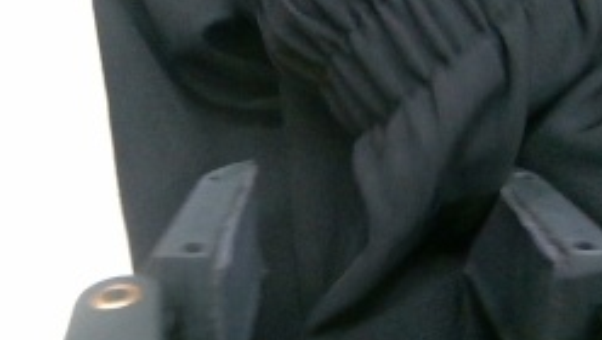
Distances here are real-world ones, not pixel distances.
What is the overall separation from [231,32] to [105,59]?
0.034 metres

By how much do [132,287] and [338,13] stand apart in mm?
58

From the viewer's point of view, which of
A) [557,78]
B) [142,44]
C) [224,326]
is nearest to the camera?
[224,326]

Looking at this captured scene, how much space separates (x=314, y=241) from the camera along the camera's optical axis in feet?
0.400

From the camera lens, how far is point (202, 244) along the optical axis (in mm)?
78

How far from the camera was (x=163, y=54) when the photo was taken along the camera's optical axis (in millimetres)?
147

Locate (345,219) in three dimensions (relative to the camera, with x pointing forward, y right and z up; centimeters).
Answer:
(12.0, 1.0, -1.1)

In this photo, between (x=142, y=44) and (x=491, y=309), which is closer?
(x=491, y=309)

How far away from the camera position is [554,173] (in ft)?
0.373

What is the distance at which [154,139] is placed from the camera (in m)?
0.135

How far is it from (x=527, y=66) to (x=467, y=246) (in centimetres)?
3.6

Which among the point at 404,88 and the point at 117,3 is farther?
the point at 117,3

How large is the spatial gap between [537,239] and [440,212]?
0.085 feet

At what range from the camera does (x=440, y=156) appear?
9.3 centimetres

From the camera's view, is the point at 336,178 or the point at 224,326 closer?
the point at 224,326

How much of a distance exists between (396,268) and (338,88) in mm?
36

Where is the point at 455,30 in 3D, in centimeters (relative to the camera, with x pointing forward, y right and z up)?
(9.3, 2.8, 2.5)

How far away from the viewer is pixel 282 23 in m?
0.099

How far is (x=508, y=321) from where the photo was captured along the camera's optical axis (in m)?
0.084

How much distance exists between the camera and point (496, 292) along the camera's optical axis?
0.088 meters

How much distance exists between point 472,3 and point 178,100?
0.083 m

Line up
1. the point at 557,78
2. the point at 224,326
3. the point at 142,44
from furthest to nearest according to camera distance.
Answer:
the point at 142,44, the point at 557,78, the point at 224,326

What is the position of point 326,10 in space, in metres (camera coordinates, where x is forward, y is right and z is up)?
(0.095, 0.005, 0.029)
